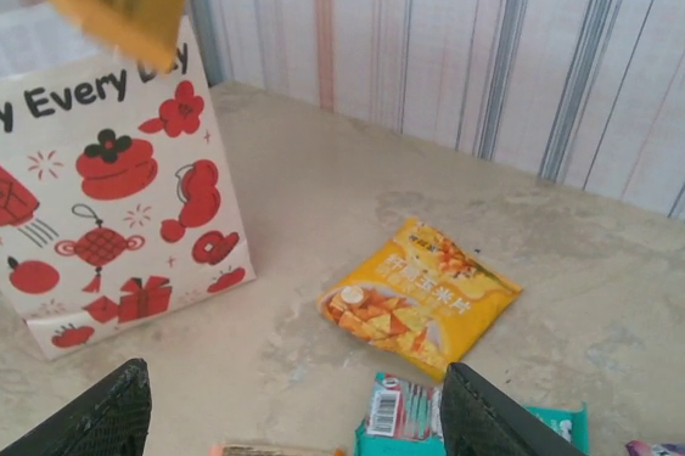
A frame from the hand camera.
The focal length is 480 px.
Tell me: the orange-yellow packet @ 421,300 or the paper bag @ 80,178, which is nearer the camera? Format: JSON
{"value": "paper bag"}
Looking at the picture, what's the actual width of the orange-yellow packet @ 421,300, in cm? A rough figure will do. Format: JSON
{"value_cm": 12}
